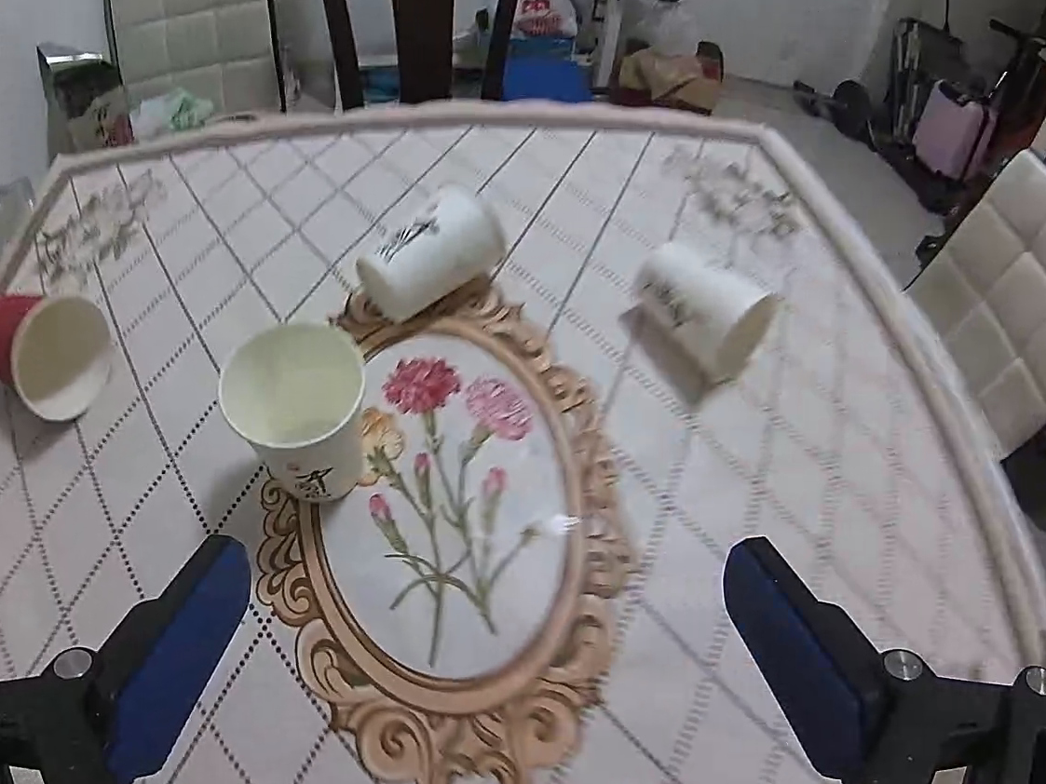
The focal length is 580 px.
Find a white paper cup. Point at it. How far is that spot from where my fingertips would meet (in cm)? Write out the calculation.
Where the fingertips would meet: pixel (490, 536), depth ≈ 12.9 cm
White paper cup: pixel (451, 241), depth ≈ 37.8 cm
Forward = object depth − fingertip depth = 37.8 − 12.9 = 24.9 cm
Right of the fingertips ≈ -2.4 cm
Down from the fingertips ≈ -12.8 cm
Distance = √(forward² + right² + down²) = √(24.9² + (-2.4)² + (-12.8)²) = 28.1 cm
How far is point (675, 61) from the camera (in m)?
1.818
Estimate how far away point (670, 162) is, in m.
0.564
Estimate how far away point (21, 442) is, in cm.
32.2
